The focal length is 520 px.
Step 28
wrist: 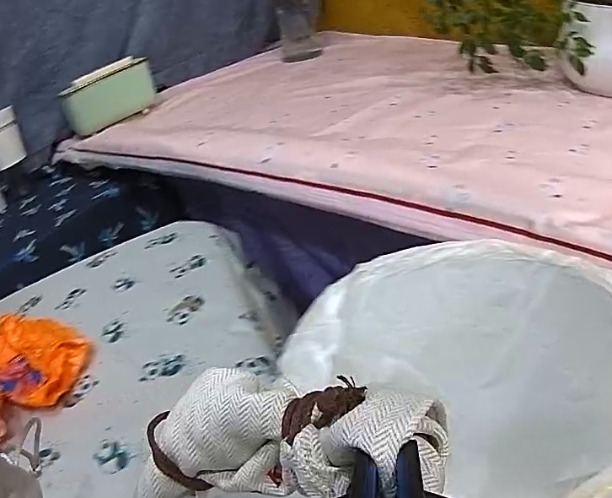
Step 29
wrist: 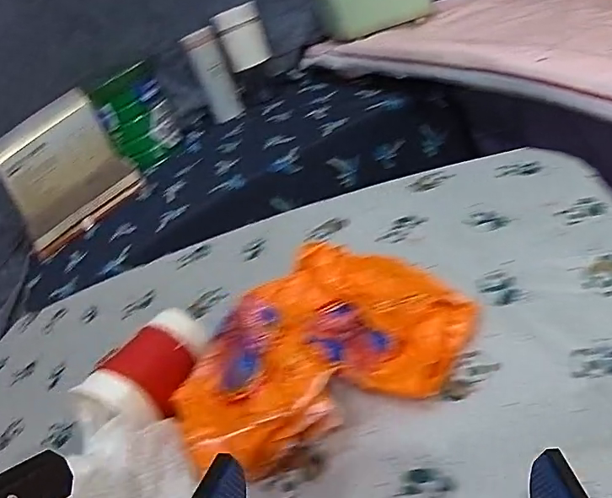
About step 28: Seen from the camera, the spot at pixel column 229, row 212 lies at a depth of 93 cm.
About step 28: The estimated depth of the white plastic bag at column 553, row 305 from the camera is 37 cm.
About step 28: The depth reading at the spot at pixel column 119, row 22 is 110 cm.
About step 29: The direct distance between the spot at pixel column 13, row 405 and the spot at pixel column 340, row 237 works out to 35 cm.
